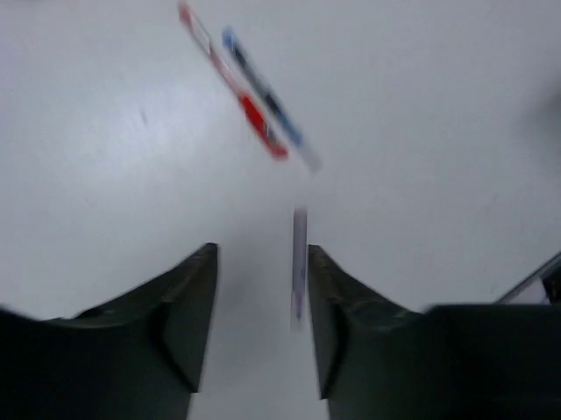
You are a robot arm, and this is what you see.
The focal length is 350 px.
gripper approach distance the blue pen at <230, 43>	23 cm
hand lateral shift for the blue pen at <230, 43>	Left by 4 cm
tool tip to the red pen at <277, 149>	19 cm
